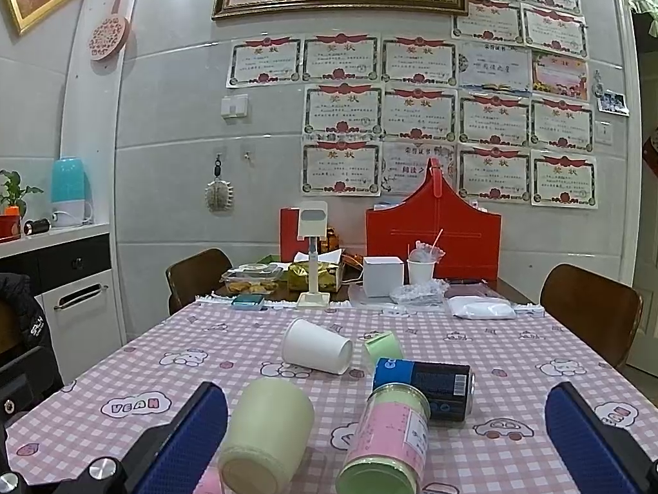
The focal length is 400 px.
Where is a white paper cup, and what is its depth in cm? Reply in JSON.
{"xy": [312, 347], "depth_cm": 55.2}
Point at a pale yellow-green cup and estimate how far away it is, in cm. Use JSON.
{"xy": [262, 449], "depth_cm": 28.5}
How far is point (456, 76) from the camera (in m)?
1.29
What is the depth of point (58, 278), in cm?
105.7
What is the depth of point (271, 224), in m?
1.39
